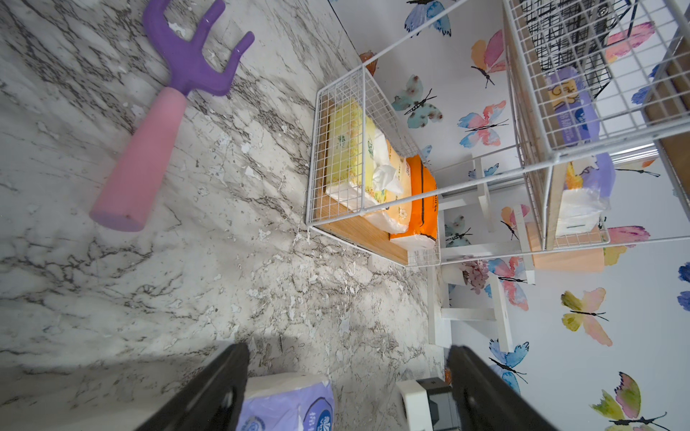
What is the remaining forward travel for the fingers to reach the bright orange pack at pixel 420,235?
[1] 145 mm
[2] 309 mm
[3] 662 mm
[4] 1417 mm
[2]
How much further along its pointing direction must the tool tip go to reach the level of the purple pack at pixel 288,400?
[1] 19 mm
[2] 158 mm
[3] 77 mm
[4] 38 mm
[4]
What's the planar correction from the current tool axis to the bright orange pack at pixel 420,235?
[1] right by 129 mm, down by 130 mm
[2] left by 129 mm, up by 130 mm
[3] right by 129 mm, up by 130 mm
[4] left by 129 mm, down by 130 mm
[1]
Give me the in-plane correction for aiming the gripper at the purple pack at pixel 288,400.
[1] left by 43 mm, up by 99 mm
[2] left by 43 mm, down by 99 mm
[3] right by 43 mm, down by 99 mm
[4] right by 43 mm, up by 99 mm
[2]
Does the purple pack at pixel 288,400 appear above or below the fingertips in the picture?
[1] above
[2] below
[2]
